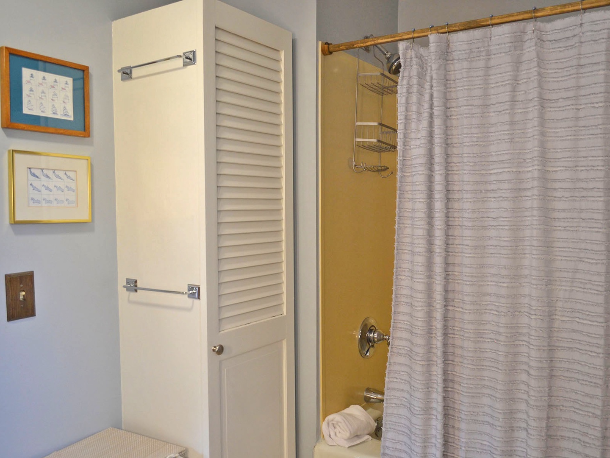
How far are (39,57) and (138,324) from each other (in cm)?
96

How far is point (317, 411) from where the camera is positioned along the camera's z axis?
1970 millimetres

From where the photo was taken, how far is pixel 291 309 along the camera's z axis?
6.46ft

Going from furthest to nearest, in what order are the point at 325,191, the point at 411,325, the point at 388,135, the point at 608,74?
1. the point at 388,135
2. the point at 325,191
3. the point at 411,325
4. the point at 608,74

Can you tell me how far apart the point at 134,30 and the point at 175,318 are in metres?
1.03

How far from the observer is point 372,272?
2.32 m

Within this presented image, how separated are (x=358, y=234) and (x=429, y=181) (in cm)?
62

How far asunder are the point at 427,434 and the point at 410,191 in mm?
819

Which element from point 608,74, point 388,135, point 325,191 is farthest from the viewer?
point 388,135

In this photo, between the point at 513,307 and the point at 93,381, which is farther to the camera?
the point at 93,381

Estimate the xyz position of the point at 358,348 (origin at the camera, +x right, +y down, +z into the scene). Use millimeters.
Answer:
(240, 540, 2204)

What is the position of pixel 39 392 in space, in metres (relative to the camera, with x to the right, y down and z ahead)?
(-0.87, 0.54, 1.63)

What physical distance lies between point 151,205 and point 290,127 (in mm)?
616

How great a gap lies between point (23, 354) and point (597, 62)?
6.44 ft

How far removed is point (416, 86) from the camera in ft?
5.42

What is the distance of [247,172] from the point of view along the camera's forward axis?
5.82ft

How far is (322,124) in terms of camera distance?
1945 mm

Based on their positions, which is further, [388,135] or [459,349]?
[388,135]

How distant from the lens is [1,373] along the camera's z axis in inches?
60.0

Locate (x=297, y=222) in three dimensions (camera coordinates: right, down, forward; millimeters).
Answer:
(-32, -25, 2013)

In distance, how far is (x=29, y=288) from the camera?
62.7 inches

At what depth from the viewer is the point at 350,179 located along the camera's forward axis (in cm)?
213

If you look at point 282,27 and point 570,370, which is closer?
point 570,370
